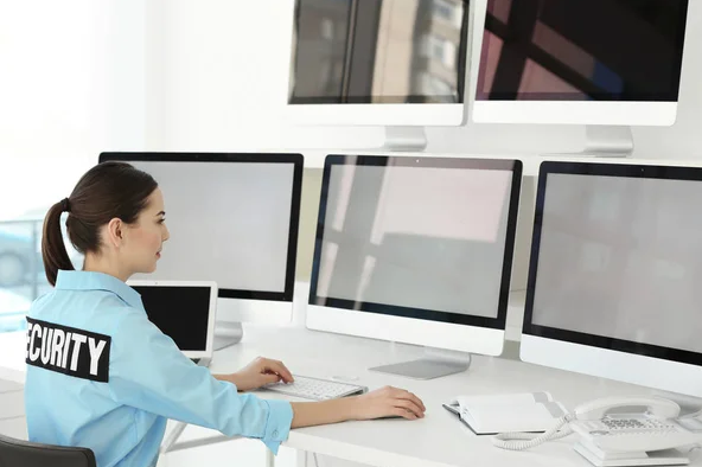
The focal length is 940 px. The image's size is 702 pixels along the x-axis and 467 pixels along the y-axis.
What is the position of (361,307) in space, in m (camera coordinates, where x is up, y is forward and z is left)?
(-0.17, 2.10, -0.02)

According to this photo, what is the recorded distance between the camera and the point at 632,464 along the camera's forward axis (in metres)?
1.46

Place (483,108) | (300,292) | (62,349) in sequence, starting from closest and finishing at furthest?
(62,349), (483,108), (300,292)

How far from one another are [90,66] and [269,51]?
702 mm

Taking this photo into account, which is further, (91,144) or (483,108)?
(91,144)

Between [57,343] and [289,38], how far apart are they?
4.10ft

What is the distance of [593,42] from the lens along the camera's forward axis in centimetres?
200

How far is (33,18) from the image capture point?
10.3ft

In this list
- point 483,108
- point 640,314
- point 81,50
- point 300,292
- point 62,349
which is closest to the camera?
point 62,349

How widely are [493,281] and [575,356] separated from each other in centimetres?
24

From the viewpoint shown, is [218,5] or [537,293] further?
[218,5]

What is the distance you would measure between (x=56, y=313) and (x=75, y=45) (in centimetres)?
197

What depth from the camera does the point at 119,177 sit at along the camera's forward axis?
5.18 feet

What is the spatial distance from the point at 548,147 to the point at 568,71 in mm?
389

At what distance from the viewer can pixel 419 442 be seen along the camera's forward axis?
1540 millimetres

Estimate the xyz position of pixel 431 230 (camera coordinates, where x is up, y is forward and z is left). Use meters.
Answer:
(0.01, 2.05, -0.17)

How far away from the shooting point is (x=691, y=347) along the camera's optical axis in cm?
167

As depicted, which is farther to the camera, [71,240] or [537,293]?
[537,293]

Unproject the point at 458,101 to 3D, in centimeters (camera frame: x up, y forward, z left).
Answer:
(31, 224, -26)

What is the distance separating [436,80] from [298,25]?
0.44 metres

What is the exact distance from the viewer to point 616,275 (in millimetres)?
1807

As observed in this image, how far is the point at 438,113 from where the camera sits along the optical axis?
7.39 ft

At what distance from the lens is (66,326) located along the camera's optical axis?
1.50 metres
